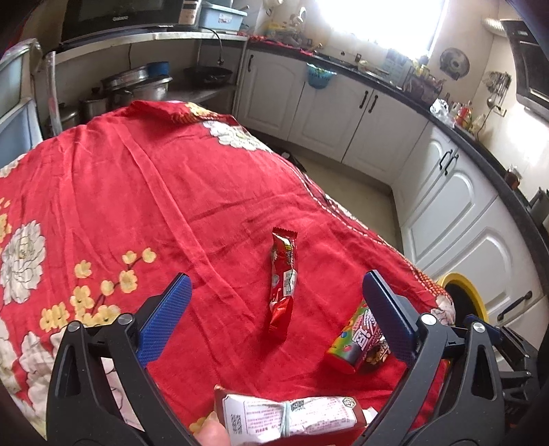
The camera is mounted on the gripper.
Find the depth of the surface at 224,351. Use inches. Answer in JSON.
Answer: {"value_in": 5.6}
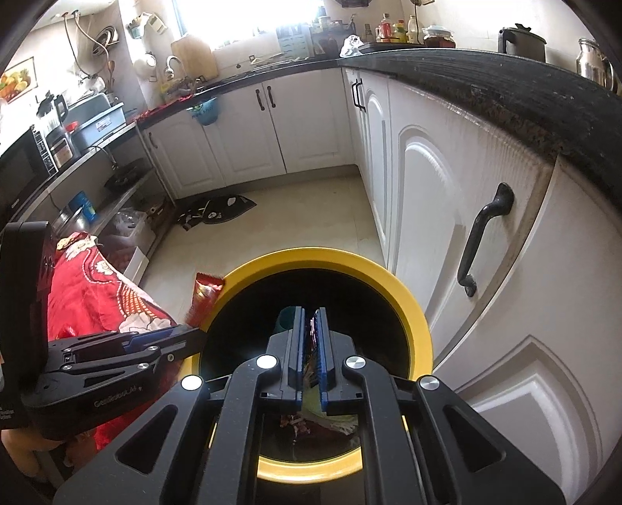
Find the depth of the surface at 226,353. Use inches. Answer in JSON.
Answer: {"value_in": 11.4}
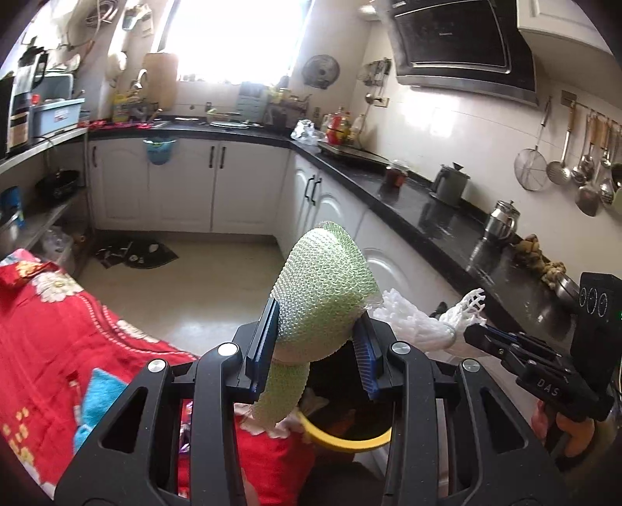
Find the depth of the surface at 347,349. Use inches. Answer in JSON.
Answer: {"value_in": 19.5}
